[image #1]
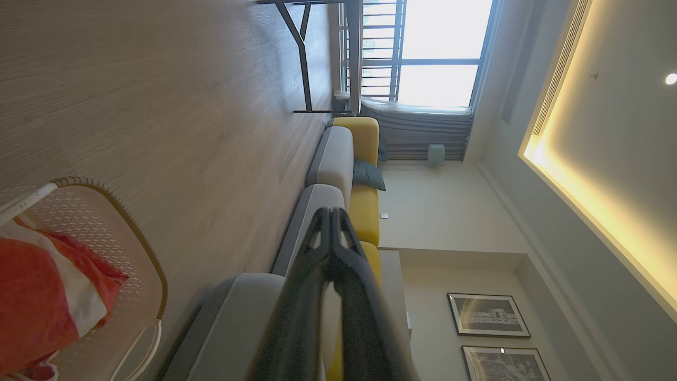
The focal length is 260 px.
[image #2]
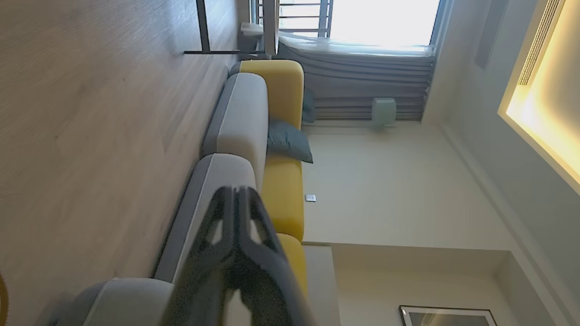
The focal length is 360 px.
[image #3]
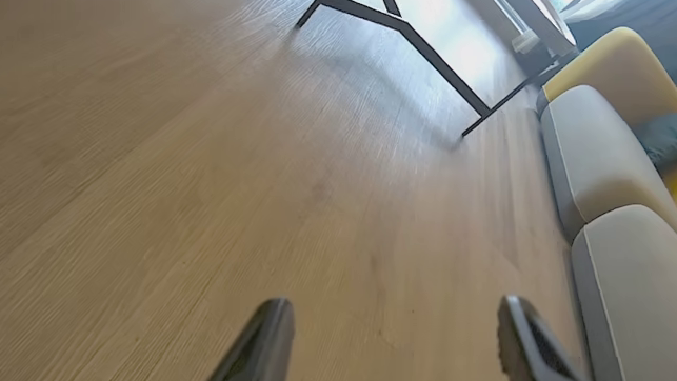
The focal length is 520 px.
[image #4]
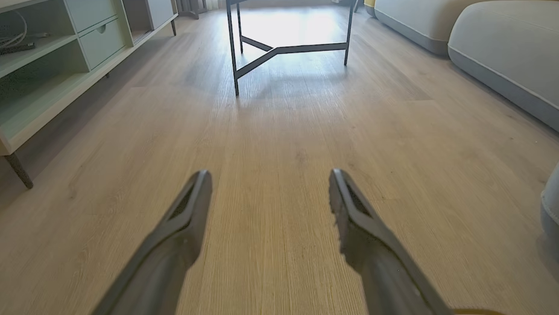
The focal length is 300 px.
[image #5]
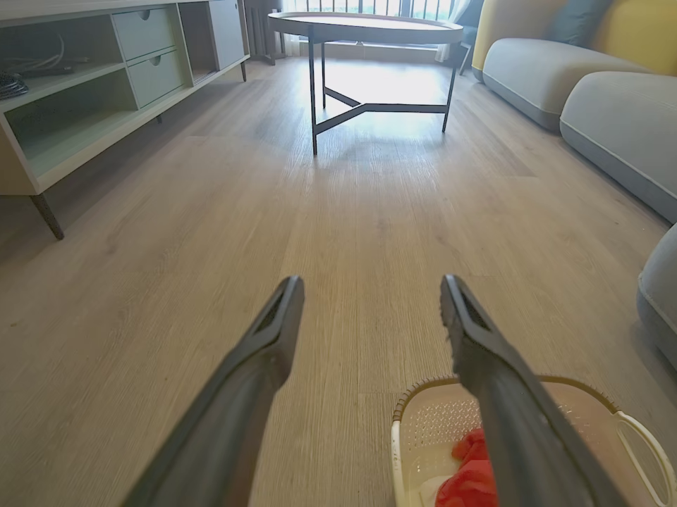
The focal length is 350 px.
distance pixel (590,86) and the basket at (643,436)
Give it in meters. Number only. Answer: 1.51
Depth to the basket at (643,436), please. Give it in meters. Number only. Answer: 0.34
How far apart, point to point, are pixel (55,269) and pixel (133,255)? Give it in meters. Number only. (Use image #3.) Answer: 0.09
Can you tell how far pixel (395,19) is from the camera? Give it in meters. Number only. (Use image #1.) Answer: 3.30
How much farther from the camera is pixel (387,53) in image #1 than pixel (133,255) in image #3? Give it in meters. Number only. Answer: 2.84
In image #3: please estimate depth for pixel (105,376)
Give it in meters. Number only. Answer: 0.56
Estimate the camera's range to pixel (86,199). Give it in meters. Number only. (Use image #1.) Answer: 0.35
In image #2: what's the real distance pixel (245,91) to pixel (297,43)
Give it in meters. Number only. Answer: 1.36
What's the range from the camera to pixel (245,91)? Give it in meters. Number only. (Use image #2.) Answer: 2.63
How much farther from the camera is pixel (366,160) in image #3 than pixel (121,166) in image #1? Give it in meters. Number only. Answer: 0.69
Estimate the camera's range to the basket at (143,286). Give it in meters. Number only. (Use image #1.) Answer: 0.45
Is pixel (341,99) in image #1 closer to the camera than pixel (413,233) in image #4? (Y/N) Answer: N.
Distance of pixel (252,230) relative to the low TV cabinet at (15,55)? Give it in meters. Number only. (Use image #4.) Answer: 0.98
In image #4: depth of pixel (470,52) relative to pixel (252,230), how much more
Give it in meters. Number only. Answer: 0.64
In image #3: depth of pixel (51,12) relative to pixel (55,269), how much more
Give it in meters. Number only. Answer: 0.26
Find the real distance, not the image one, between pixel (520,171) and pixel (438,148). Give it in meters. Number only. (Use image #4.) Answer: 0.24
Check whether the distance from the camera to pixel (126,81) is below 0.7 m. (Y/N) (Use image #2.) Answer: N.
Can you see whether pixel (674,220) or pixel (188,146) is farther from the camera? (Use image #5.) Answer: pixel (188,146)
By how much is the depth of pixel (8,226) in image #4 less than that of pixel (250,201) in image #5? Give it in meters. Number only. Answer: 0.34
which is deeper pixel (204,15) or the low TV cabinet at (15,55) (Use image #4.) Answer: pixel (204,15)
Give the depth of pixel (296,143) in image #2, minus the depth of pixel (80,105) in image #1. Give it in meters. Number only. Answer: 2.61
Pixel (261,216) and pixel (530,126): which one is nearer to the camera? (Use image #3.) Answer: pixel (261,216)
